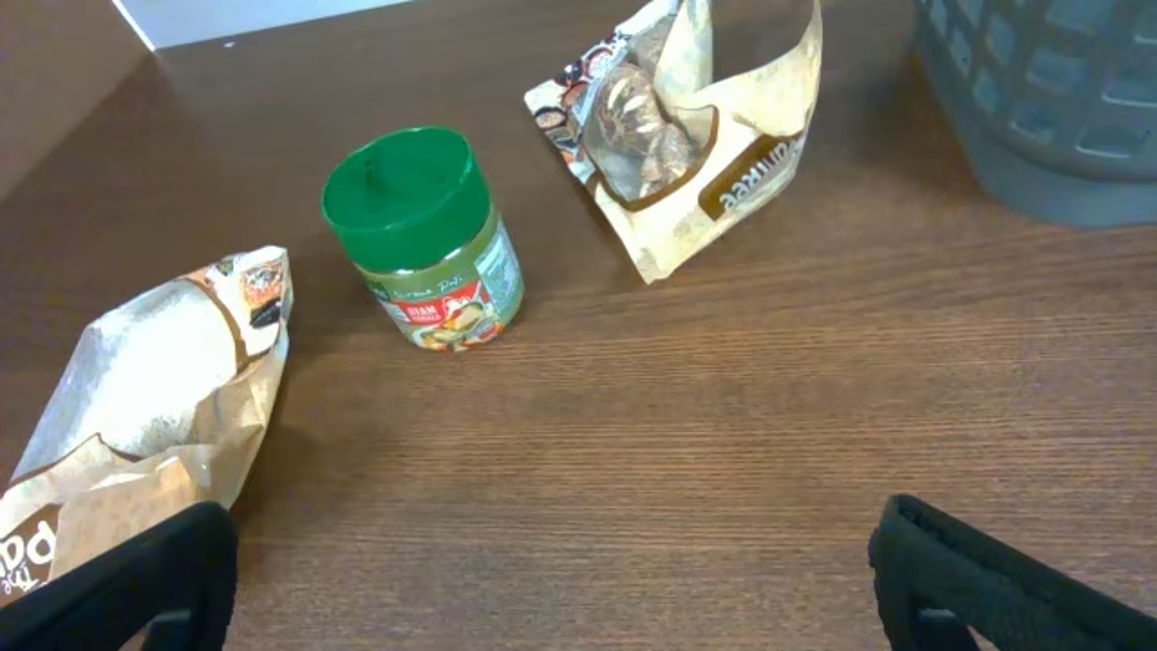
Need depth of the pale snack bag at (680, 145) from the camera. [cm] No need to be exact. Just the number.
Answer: 29
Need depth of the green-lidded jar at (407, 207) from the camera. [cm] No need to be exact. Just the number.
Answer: 23
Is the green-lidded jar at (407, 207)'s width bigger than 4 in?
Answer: no
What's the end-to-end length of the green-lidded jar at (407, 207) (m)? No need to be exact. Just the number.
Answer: 0.10
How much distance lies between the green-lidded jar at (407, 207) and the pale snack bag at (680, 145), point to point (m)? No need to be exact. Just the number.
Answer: 0.14
